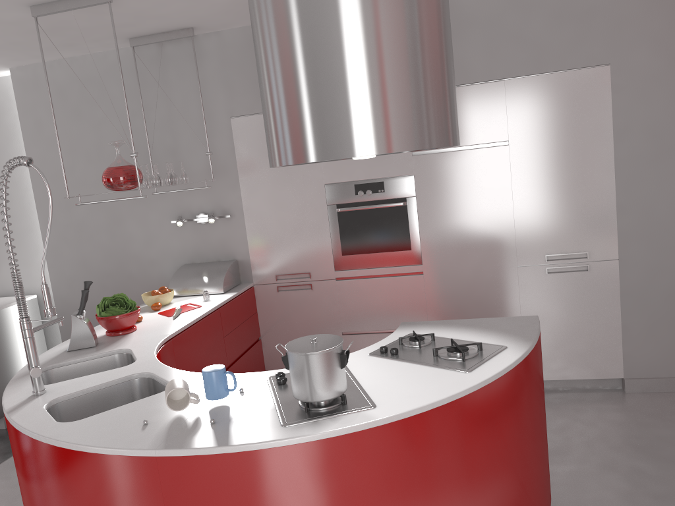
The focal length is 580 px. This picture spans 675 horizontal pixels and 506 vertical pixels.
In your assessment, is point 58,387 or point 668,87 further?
point 668,87

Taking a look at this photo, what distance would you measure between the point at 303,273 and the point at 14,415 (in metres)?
2.20

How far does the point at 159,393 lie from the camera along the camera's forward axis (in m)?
2.37

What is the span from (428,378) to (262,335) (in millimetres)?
2358

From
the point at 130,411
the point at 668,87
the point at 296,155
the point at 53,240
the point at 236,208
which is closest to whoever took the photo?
the point at 296,155

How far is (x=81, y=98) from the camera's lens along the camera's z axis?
4183 millimetres

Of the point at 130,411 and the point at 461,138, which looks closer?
the point at 130,411

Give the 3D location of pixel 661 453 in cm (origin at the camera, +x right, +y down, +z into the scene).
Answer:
(165, 102, 298)

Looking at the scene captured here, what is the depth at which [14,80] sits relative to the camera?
14.0ft

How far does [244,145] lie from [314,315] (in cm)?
126

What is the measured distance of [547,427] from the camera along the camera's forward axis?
133 inches

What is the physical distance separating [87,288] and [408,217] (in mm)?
1988

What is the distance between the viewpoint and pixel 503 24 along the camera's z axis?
138 inches

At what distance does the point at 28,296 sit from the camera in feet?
15.3

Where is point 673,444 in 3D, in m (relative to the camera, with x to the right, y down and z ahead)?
(1.75, 1.00, 3.05)

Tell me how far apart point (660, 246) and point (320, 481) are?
2.80m

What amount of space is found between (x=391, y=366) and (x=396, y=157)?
76.4 inches

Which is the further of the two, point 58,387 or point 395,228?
point 395,228

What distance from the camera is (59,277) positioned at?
14.7 feet

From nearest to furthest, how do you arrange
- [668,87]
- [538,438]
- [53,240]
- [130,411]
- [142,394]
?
1. [130,411]
2. [538,438]
3. [142,394]
4. [668,87]
5. [53,240]

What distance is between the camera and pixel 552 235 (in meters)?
3.66

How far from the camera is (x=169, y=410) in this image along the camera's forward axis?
198cm

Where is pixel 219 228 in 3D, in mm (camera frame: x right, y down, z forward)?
(-836, -175, 4132)
